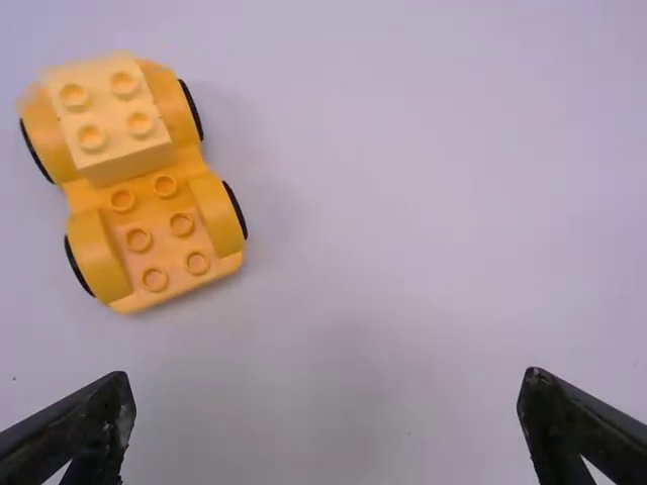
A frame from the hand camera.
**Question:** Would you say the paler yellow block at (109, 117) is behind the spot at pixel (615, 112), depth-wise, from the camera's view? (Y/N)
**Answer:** N

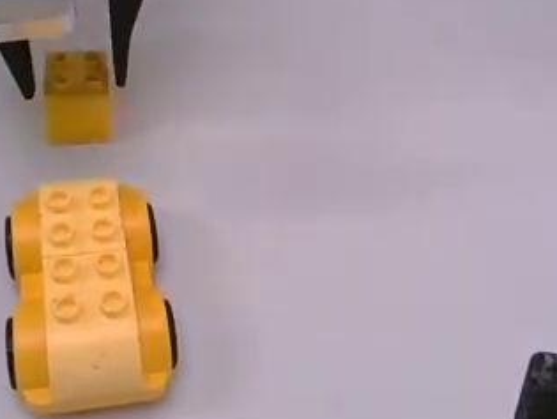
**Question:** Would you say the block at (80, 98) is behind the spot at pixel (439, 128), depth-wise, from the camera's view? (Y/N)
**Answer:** N

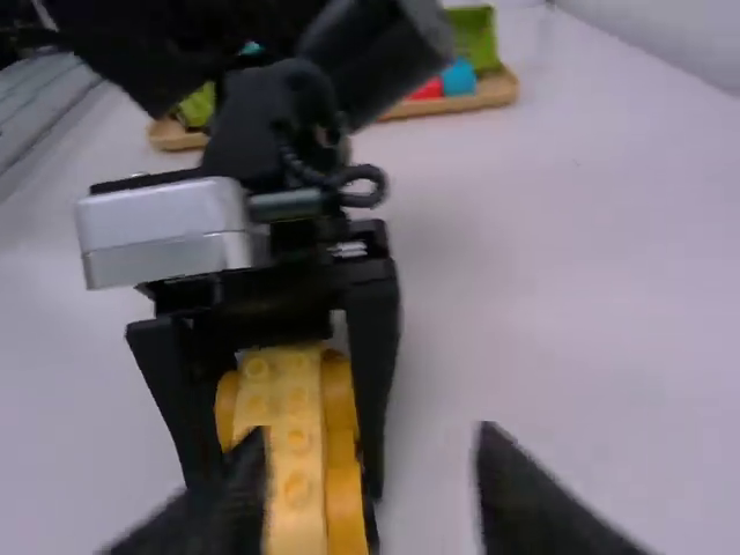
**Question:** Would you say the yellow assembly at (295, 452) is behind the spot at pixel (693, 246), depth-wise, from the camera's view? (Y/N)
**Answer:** N

